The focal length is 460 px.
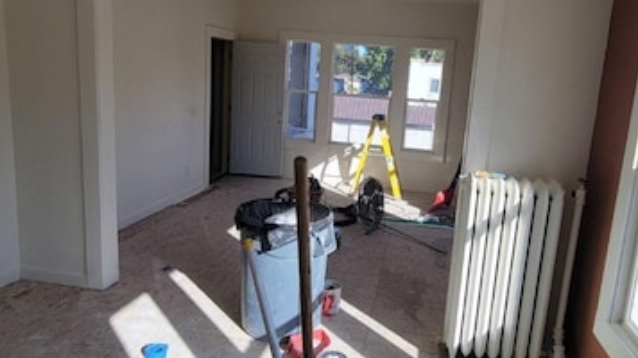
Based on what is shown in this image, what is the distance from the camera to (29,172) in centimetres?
316

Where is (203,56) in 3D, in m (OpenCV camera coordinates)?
(-1.35, -1.47, 5.54)

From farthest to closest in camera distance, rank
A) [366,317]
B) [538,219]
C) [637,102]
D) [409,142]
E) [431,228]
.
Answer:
[409,142], [431,228], [366,317], [538,219], [637,102]

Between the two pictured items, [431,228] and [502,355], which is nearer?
[502,355]

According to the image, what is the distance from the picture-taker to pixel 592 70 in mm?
2204

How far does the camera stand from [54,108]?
3015mm

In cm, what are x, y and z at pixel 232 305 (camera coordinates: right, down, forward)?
(-55, 81, 309)

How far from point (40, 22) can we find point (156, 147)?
80.0 inches

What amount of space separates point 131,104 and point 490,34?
3.32 meters

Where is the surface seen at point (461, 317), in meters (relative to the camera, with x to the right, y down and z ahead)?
(0.75, 0.72, 2.37)

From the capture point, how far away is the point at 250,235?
2.49 meters

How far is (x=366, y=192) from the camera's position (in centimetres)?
505

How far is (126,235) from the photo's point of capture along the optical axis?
430cm

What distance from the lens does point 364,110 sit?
655 centimetres

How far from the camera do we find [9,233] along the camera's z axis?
3.23 meters

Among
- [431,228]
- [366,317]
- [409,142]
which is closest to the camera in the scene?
[366,317]

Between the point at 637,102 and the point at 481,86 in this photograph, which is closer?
the point at 637,102

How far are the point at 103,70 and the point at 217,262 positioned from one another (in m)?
1.67

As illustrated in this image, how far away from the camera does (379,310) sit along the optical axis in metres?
3.10

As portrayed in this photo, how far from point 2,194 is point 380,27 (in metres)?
4.62

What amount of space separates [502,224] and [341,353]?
107 cm

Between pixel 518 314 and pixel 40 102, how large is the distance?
310cm

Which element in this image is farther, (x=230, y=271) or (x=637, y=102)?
(x=230, y=271)
